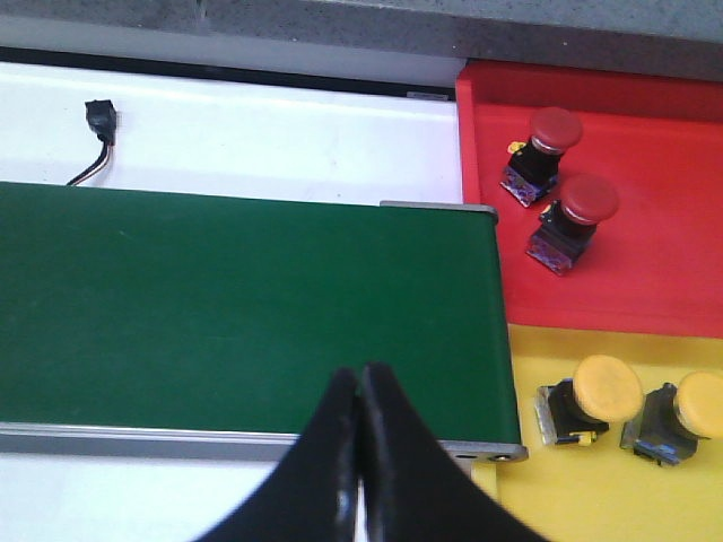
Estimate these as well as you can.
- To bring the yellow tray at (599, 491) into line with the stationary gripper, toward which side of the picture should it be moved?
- Left.
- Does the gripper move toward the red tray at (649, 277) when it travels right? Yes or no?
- Yes.
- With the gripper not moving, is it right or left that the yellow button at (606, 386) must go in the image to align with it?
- Left.
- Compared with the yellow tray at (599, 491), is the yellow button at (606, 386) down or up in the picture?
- Up.
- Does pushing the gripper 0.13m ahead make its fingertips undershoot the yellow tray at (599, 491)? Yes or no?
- Yes.
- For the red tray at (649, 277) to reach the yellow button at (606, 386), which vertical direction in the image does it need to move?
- Down.
